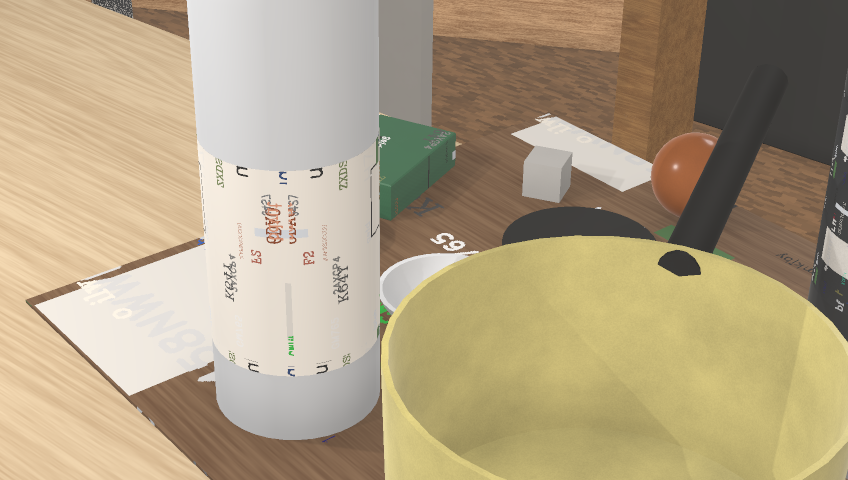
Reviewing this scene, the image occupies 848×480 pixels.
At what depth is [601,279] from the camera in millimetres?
696

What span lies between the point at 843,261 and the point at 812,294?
0.042m

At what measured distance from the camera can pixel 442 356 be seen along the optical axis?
0.677 meters

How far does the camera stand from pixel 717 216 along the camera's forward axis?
2.300 feet

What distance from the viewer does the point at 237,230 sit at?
0.678 m

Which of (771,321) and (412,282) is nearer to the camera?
(771,321)

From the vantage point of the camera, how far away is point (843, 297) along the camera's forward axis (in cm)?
76.6

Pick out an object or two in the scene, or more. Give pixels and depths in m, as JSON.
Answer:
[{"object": "cube", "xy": [547, 174], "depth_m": 0.949}]

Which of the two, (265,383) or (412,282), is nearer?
(265,383)

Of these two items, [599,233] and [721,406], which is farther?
[599,233]

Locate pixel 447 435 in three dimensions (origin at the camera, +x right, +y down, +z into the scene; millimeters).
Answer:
(12, 96, 704)

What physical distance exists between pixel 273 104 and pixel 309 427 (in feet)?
0.595

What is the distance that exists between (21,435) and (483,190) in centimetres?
36.5

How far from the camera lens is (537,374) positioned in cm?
71.9

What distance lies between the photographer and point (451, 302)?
66.9cm

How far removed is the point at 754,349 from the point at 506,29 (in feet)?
9.987

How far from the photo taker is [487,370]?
0.704 meters

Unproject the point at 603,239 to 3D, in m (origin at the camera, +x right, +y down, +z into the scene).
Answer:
(0.086, 0.000, 0.685)
